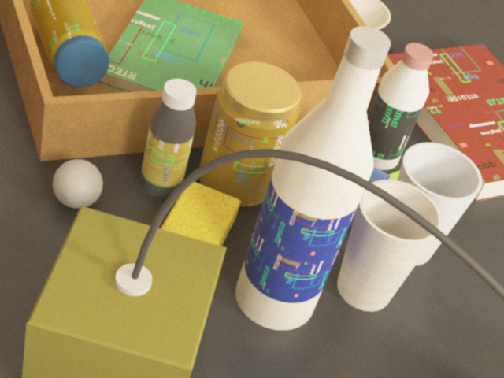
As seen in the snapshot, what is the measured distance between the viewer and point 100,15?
3.726ft

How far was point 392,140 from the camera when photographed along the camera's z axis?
3.342 feet

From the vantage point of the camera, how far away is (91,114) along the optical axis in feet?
3.031

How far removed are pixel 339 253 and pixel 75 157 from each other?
284 mm

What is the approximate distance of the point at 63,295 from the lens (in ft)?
2.312

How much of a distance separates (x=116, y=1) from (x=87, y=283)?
1.769 feet

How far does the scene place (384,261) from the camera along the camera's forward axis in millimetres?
836

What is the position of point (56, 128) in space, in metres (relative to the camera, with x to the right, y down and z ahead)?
(-0.191, -0.059, 0.921)

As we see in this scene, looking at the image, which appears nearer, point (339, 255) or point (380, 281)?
point (380, 281)

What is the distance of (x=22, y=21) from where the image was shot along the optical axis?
97.6 centimetres

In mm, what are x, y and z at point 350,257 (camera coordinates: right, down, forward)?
(91, 63, 867)

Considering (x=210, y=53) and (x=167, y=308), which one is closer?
(x=167, y=308)

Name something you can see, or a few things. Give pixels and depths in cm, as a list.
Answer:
- bottle (313, 194): 73.9 cm
- book (171, 47): 109.4 cm

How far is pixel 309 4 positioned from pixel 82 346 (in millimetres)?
668

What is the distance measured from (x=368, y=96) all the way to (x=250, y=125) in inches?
7.79

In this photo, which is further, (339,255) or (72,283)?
(339,255)

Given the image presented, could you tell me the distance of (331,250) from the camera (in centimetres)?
79.4

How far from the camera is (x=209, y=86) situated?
1059mm
